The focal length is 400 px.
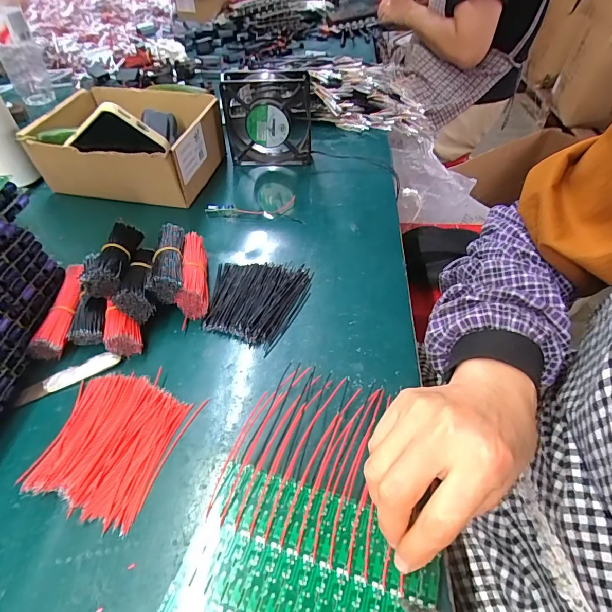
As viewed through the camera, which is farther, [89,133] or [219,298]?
[89,133]

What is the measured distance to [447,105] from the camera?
3.289 feet

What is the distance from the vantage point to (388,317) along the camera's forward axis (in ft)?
1.274

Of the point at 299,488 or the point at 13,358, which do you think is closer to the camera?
the point at 299,488

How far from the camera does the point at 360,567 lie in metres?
0.239

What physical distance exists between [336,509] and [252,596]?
0.228ft

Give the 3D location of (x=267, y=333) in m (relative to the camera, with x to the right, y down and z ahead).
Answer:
(-0.037, 0.026, 0.380)

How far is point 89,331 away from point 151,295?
6.4 cm

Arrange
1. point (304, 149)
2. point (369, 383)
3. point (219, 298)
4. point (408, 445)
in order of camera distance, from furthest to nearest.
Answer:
1. point (304, 149)
2. point (219, 298)
3. point (369, 383)
4. point (408, 445)

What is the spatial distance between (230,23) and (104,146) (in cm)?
84.1

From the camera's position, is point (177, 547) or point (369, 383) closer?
point (177, 547)

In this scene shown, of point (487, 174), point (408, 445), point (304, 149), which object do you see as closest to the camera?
point (408, 445)

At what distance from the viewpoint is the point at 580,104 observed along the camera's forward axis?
65.48 inches

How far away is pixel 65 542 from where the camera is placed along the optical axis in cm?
26.7

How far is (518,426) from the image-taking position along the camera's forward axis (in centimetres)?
23.0

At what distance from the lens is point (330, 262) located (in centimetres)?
45.1

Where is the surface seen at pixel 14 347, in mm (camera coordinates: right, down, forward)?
(-263, 37, 357)

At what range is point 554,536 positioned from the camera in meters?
0.293

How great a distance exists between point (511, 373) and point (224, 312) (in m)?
0.258

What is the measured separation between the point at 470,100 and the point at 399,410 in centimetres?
103.2

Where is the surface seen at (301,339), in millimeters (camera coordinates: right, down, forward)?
(-5, 32, 377)

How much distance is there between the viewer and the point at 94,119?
0.433m

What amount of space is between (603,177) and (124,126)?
1.493 feet
